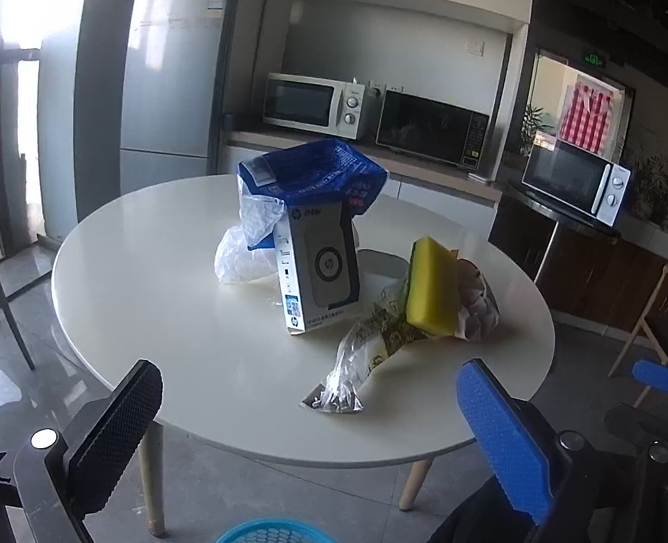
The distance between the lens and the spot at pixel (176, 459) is 863 mm.
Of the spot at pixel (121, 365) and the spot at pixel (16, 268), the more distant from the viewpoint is the spot at pixel (16, 268).
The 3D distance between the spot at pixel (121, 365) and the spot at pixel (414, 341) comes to 278 mm.
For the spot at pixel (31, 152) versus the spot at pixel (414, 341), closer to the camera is the spot at pixel (414, 341).
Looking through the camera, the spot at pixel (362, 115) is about 1424 mm away.
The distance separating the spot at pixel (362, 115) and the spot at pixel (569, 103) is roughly 904 mm.
